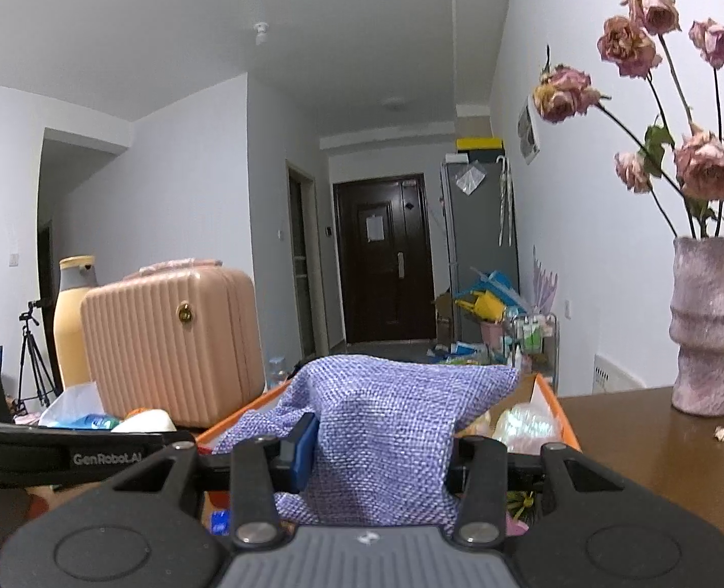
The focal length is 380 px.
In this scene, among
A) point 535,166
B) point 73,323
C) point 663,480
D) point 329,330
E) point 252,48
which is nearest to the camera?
point 663,480

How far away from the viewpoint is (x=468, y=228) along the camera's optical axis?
9.410ft

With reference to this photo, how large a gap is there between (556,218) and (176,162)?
287.9cm

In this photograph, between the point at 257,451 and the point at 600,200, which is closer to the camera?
the point at 257,451

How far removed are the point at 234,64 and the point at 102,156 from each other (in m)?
1.747

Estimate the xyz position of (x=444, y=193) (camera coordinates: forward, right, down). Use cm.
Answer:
(289.4, 64.8, -80.8)

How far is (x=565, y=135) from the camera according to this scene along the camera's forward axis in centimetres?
139.0

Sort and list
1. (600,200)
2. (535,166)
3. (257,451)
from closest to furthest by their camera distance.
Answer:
1. (257,451)
2. (600,200)
3. (535,166)

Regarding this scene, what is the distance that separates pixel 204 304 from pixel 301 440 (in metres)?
0.419

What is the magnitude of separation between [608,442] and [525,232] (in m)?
2.345

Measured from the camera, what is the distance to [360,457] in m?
0.107

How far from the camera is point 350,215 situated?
484.4 centimetres

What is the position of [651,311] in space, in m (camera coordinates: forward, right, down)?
(0.834, 0.809, 0.027)

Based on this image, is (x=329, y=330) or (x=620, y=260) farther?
(x=329, y=330)

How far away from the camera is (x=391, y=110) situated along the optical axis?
3859 mm

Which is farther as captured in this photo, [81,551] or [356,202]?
[356,202]

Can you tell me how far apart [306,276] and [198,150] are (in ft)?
5.998

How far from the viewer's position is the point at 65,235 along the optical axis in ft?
10.398

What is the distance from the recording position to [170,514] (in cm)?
5.3

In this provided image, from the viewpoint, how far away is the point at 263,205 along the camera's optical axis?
2.985 metres

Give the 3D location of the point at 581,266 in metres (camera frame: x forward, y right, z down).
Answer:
(1.429, 0.933, -0.138)

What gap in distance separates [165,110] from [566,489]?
3.763 metres

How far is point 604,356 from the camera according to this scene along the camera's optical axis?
46.51 inches
